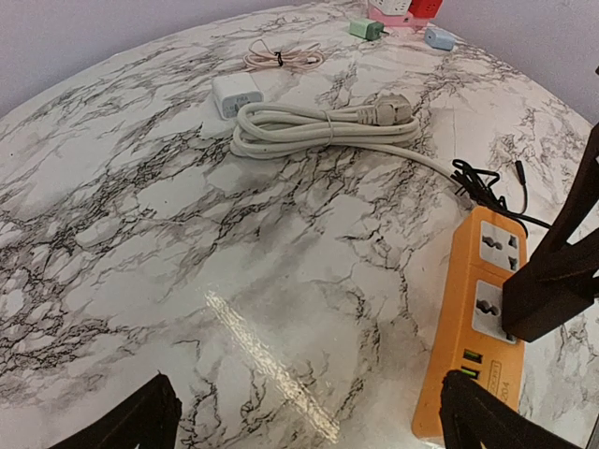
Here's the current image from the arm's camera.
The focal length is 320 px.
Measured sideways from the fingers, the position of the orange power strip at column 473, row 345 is 9 centimetres right.
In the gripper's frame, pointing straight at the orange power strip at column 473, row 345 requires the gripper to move down.
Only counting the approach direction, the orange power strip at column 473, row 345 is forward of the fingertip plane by 4 centimetres.
